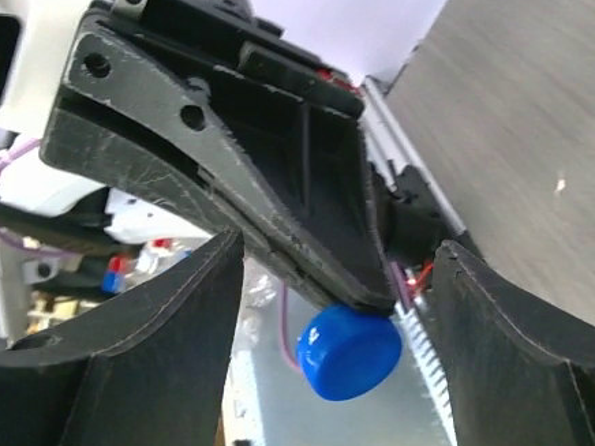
What distance separates the spot at x=38, y=68 from the camera in cm? Just the number.
19.0
What distance separates the spot at x=521, y=349 from the camera in cm? Just the number.
7.2
What distance separates the spot at x=549, y=86 from the camera in cm? Just the number.
46.2
What distance separates the spot at x=419, y=269 from the camera in cm? Just the number.
54.9
